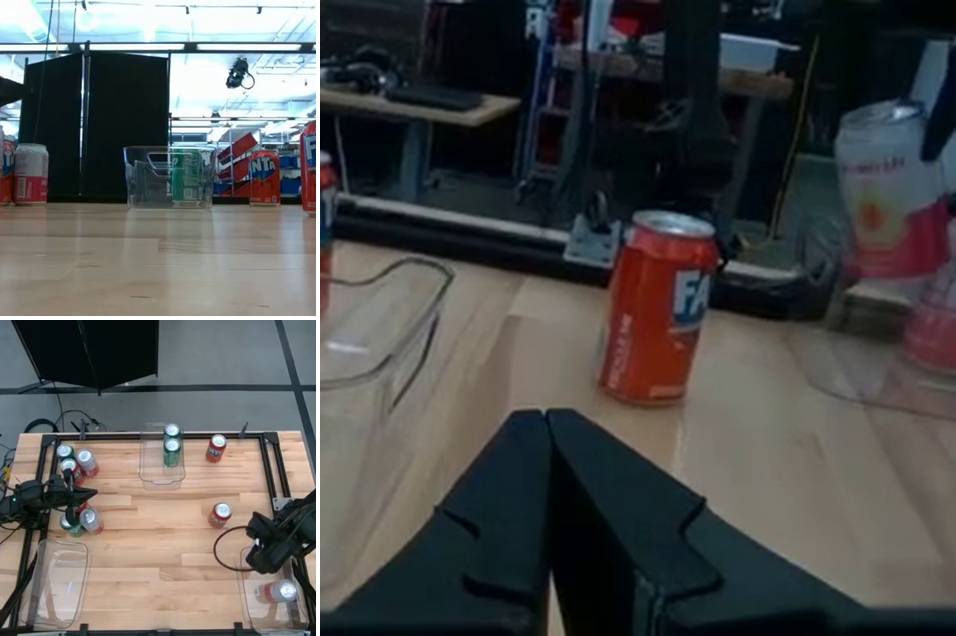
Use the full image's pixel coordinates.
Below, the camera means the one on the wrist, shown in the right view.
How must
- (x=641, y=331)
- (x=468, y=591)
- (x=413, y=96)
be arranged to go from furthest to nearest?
(x=413, y=96) > (x=641, y=331) > (x=468, y=591)

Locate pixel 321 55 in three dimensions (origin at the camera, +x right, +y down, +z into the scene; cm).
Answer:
(-126.5, -106.4, 290.3)

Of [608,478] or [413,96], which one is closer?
[608,478]

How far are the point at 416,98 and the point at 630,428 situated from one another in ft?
8.164

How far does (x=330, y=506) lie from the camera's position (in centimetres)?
36.0

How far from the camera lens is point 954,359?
0.687 m

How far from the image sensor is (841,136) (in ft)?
1.933

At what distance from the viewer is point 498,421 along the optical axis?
0.478 meters

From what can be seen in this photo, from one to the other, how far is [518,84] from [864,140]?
3166mm

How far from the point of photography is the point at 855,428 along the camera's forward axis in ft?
1.916

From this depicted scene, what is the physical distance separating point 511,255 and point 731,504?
0.399 meters

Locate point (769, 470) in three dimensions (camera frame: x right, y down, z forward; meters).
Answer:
(0.077, 0.093, 0.495)

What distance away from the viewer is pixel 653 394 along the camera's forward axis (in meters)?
0.536

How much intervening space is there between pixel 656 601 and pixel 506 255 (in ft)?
2.368

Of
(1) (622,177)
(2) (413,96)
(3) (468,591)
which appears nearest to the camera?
(3) (468,591)

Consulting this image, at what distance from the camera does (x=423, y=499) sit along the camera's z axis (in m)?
0.383

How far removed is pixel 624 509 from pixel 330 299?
57.2 centimetres

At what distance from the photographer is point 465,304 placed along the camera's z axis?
0.651 metres

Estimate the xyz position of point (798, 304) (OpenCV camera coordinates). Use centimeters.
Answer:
(14.6, -1.2, 77.8)

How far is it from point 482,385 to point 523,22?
3.298 m

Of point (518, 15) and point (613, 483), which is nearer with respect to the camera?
point (613, 483)

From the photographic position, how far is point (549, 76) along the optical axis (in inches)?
128.81

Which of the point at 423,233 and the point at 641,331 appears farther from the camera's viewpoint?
the point at 423,233
